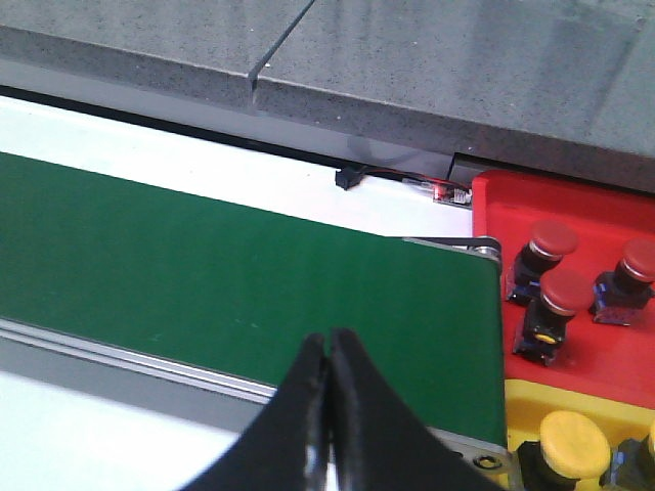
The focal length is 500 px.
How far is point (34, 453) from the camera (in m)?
0.33
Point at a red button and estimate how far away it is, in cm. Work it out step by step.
Location: (554, 237)
Edge pixels: (532, 237), (577, 237)
Size in the image = 577 - 532 = 45 px
True size ≈ 3.5 cm
Depth = focal length × true size / size in the image = 500 × 3.5 / 45 = 38.9 cm
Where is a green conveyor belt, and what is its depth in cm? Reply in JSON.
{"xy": [203, 281], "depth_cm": 35.2}
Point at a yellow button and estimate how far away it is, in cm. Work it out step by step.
Location: (574, 444)
Edge pixels: (541, 444), (608, 444)
Size in the image = 608 - 541 = 67 px
True size ≈ 3.7 cm
Depth = focal length × true size / size in the image = 500 × 3.7 / 67 = 27.6 cm
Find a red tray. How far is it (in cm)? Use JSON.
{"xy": [604, 360], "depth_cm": 41.4}
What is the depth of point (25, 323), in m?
0.32
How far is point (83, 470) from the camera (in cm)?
32.1
